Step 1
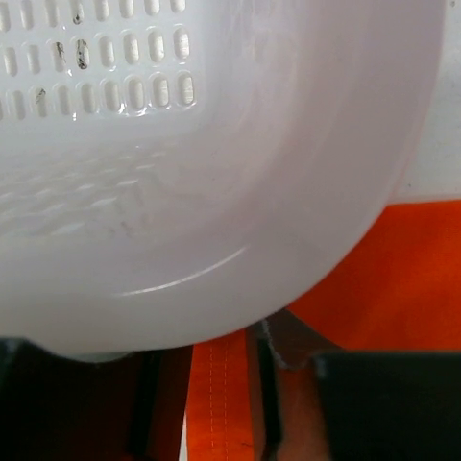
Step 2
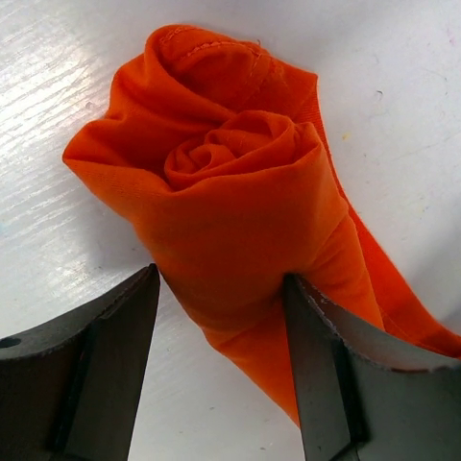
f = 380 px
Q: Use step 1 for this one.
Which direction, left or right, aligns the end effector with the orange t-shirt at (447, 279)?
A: right
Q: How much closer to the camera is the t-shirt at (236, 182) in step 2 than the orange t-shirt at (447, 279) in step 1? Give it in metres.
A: 0.03
